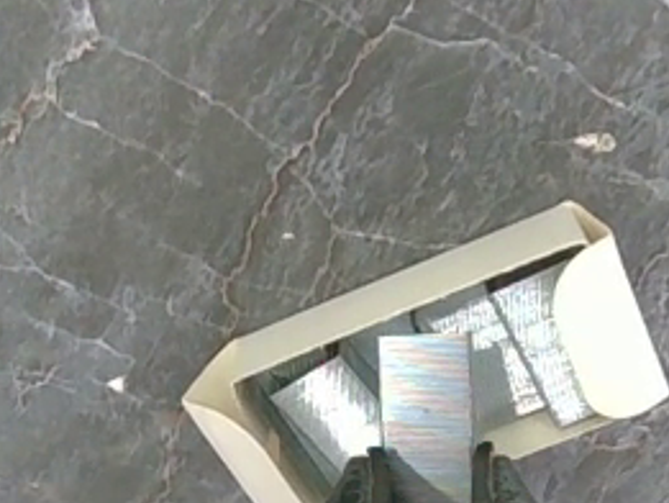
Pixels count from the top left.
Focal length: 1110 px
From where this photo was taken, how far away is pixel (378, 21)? Somewhere near 14.5cm.
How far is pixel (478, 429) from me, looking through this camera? Pixel (478, 429) sits about 16.0cm away.
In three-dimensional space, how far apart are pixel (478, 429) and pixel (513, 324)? They're about 1.8cm apart.
